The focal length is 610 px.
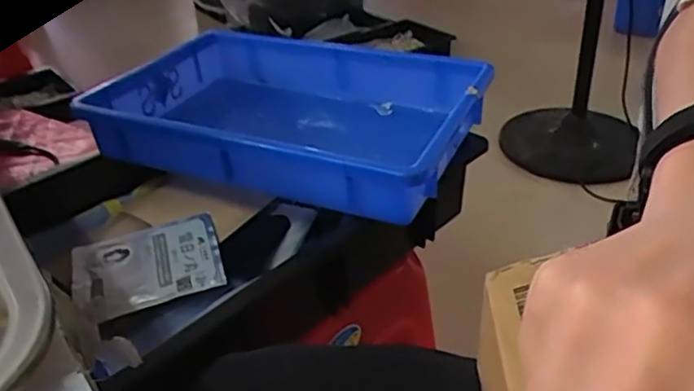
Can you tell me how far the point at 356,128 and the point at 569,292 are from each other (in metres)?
0.559

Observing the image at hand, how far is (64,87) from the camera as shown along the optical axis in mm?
1614

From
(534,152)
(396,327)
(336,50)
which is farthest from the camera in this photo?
(534,152)

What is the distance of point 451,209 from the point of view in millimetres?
644

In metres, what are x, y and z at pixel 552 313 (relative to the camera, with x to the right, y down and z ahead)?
(0.050, 0.029, 0.148)

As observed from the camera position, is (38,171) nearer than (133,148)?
No

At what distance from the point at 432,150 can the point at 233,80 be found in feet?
1.100

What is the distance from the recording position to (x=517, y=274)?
11.08 inches

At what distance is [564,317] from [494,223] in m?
1.469

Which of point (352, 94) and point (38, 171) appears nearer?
point (352, 94)

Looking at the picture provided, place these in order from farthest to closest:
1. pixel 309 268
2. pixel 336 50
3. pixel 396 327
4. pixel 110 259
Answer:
pixel 336 50 → pixel 396 327 → pixel 110 259 → pixel 309 268

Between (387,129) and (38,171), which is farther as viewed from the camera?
(38,171)

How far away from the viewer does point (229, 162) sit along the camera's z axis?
51.4 cm

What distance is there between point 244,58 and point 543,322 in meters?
0.620

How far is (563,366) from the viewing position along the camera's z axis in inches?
5.55

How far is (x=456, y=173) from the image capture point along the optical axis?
0.612m

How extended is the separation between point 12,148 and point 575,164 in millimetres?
1335

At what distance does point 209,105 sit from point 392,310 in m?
0.325

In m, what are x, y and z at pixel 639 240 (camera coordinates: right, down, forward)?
(0.076, 0.012, 0.158)

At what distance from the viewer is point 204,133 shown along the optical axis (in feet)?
1.695

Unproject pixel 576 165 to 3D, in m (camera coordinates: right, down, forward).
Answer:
(0.617, -0.080, 1.630)

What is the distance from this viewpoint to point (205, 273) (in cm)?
53.9

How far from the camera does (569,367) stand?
139mm
